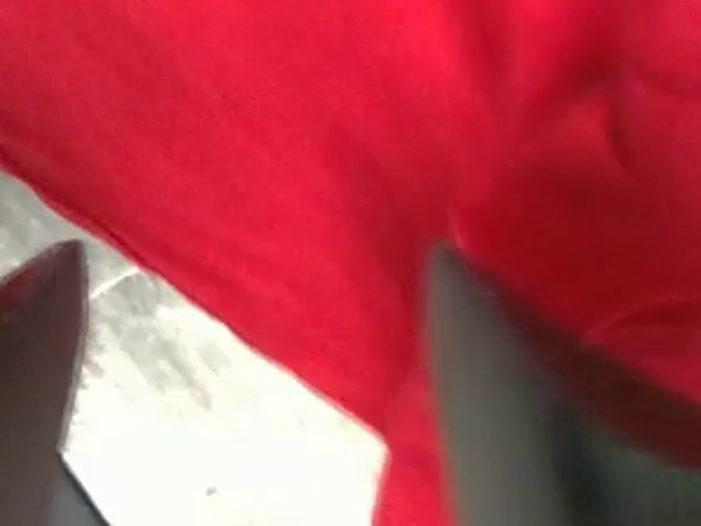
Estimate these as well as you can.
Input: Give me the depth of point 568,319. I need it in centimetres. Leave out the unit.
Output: 22.7
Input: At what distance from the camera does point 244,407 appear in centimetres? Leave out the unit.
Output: 31.0
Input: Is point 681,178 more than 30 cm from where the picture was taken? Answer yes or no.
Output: No
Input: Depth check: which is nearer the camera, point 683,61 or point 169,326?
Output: point 683,61
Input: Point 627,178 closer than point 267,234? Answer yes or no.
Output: Yes
